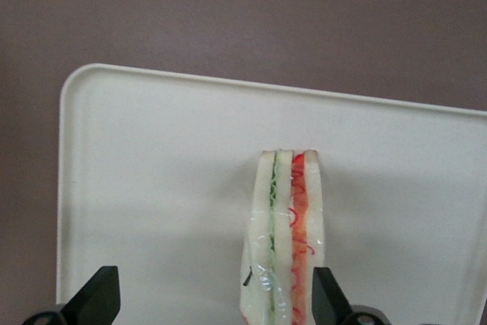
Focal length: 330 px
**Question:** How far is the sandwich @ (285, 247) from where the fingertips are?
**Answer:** Roughly 6.3 centimetres

